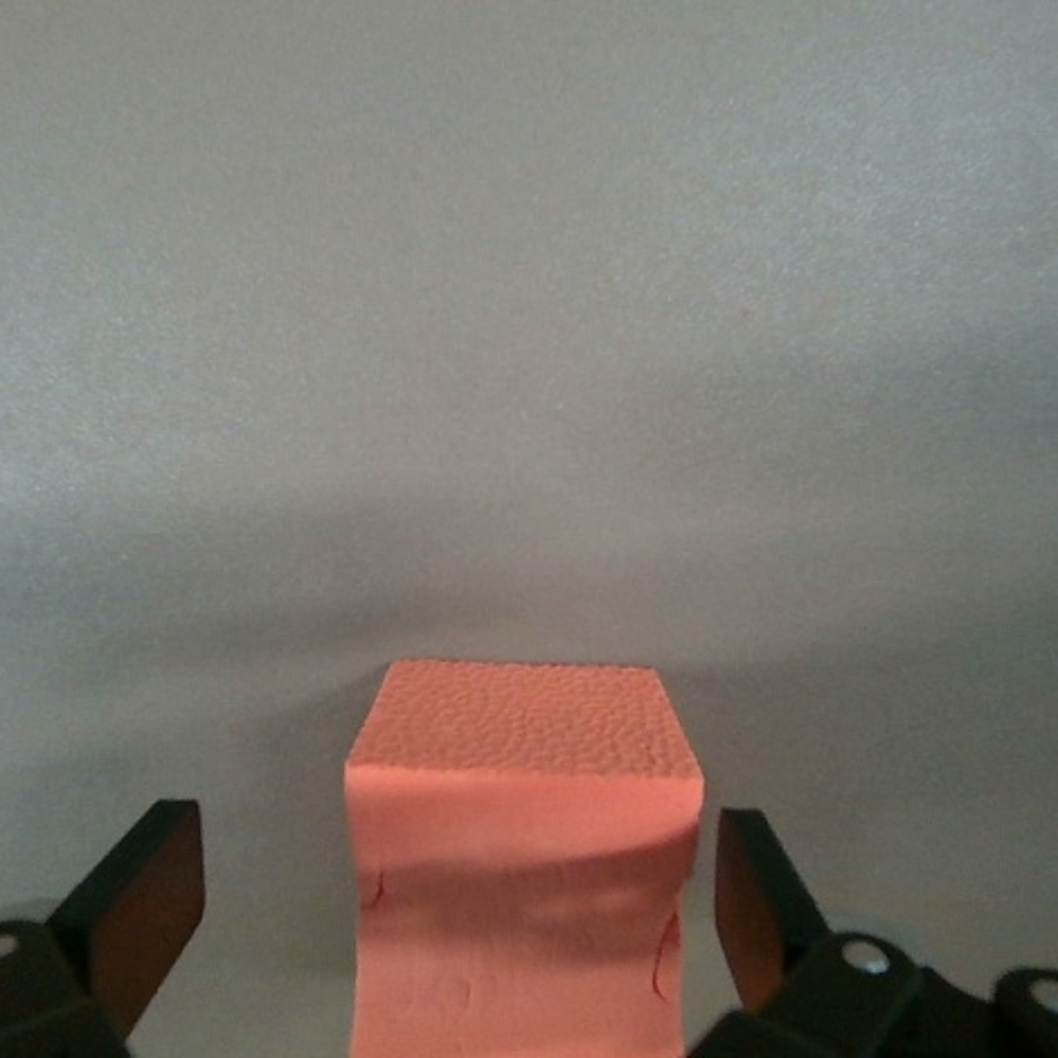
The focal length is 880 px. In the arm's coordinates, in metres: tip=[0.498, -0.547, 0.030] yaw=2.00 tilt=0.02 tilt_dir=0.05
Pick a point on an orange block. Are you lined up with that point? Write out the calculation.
Orange block: pixel (521, 881)
Spot straight below the gripper: (461, 857)
Offset right in the picture ≈ 0.012 m
Offset up in the picture ≈ 0.008 m (measured parallel to the ground, though from here the point appears below the landing spot)
Picture right, in the arm's axes = (cos(yaw), sin(yaw)) = (cos(2.00), sin(2.00)) = (-0.416, 0.909)
Picture up, in the arm's axes = (-sin(yaw), cos(yaw)) = (-0.909, -0.416)
Move = offset right × picture right + offset up × picture up = 0.012 × (-0.416, 0.909) + 0.008 × (-0.909, -0.416) = (-0.012, 0.008) m
New position = tip + move = (0.498, -0.547) + (-0.012, 0.008) = (0.486, -0.539) m
Length of the move = √((-0.012)² + 0.008²) = 0.014 m
Lined up (within 0.02 m)? 0.014 < 0.02, so yes
